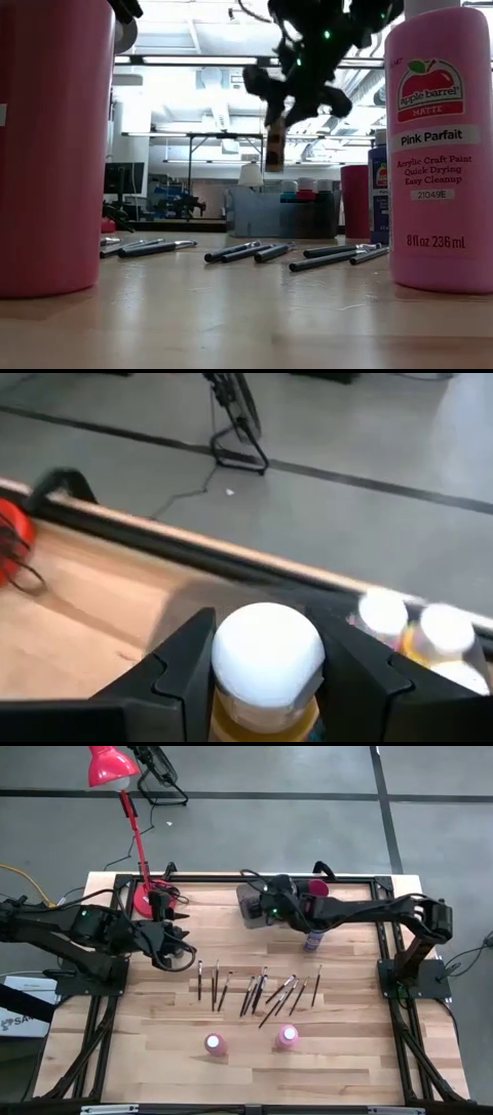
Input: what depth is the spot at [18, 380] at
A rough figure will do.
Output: 2.7 meters
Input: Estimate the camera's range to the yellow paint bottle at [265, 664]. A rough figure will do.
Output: 0.1 meters
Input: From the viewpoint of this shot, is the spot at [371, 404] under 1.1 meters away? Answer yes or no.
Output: no
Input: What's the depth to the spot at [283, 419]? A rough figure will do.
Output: 2.2 meters
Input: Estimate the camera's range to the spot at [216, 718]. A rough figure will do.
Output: 0.1 meters
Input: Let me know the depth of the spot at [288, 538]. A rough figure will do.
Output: 1.5 meters
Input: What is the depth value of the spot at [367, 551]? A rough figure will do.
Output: 1.5 meters
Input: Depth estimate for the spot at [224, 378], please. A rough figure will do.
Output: 1.6 meters
